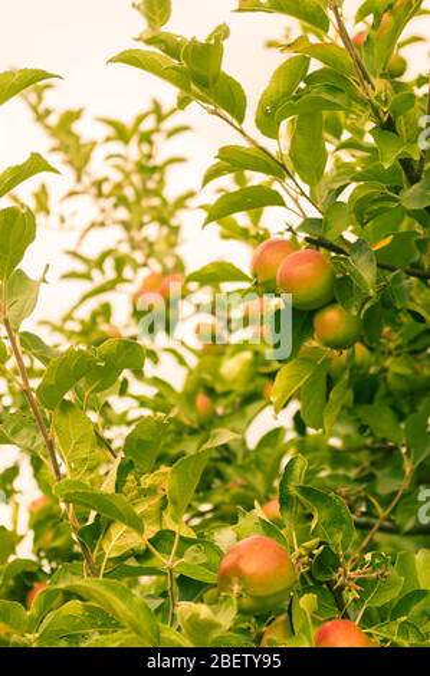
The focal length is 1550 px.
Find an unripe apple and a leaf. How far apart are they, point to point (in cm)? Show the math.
Unripe apple: pixel (258, 574), depth ≈ 126.8 cm
Leaf: pixel (118, 606), depth ≈ 119.4 cm
Offset in the image plane ≈ 11.0 cm
Depth offset = 126.8 - 119.4 = 7.4 cm
Total distance = sqrt(offset in the image plane^2 + depth offset^2) = sqrt(11.0^2 + 7.4^2) = 13.3 cm
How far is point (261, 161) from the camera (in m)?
1.635
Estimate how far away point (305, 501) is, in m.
1.381
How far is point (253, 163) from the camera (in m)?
1.634
